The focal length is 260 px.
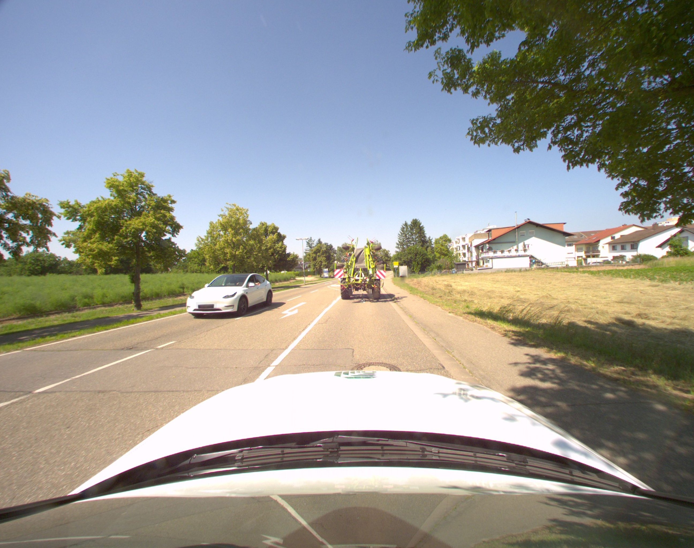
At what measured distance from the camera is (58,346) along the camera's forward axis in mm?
5910

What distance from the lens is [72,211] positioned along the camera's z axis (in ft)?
46.9

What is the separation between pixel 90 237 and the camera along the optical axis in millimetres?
13927

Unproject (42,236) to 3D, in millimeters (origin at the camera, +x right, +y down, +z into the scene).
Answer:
(-11274, -1308, 9452)

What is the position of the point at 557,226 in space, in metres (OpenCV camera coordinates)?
(38.31, -8.47, 48.31)

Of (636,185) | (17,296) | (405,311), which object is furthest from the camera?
(17,296)

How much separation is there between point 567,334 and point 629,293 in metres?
21.0

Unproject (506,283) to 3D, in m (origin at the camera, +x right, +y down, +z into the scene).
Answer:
(17.04, 1.22, 28.56)

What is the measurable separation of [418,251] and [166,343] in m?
50.6

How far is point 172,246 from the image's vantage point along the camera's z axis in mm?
15427

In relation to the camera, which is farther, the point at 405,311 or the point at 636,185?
the point at 405,311

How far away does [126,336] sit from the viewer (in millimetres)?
6837

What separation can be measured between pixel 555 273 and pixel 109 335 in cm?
4525

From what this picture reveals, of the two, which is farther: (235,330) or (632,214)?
(235,330)

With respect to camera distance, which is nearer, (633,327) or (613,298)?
(633,327)

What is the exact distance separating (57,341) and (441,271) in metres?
53.1

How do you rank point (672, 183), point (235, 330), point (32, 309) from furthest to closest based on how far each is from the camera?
point (32, 309)
point (235, 330)
point (672, 183)

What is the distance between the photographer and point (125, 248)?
587 inches

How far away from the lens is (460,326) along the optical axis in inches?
268

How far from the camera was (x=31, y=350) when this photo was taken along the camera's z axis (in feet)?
18.8

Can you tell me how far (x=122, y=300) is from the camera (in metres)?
21.8

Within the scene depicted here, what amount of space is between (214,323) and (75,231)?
13.1 metres

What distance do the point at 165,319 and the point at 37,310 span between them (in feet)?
48.4
